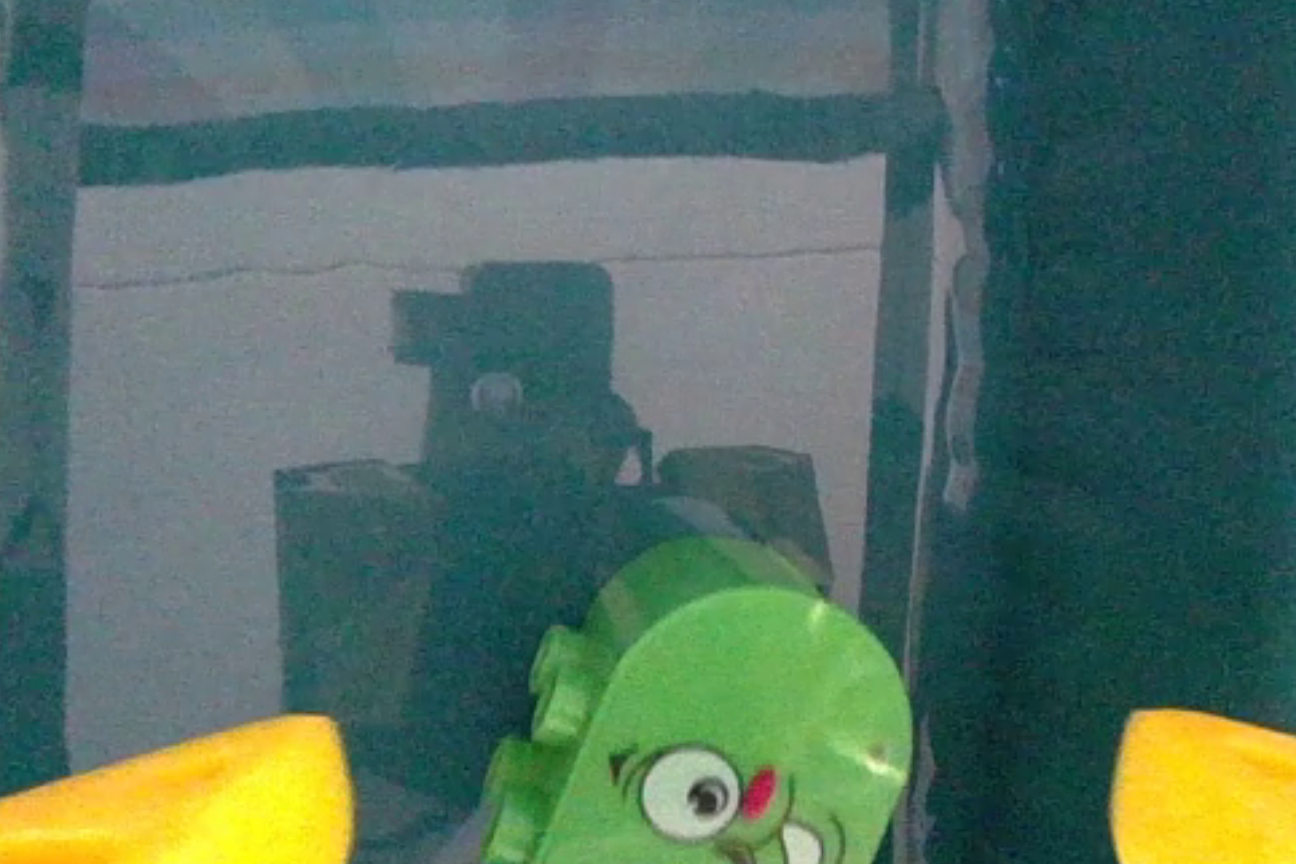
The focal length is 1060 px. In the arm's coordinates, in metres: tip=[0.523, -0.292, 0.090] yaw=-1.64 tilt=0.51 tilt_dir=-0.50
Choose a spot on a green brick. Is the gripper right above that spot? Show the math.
Green brick: at (712, 798)
Spot straight below the gripper: (681, 694)
Offset right in the picture ~ 0.004 m
Offset up in the picture ~ -0.012 m
Picture right, in the arm's axes = (cos(yaw), sin(yaw)) = (cos(-1.64), sin(-1.64)) = (-0.069, -0.998)
Picture up, in the arm's axes = (-sin(yaw), cos(yaw)) = (0.998, -0.069)
Move = offset right * picture right + offset up * picture up = 0.004 * (-0.069, -0.998) + (-0.012) * (0.998, -0.069) = (-0.012, -0.003) m
Target = tip + move = (0.523, -0.292) + (-0.012, -0.003) = (0.511, -0.295) m
Distance to move = sqrt((-0.012)**2 + (-0.003)**2) = 0.012 m
Lined up (within 0.02 m)? 0.012 < 0.02, so yes
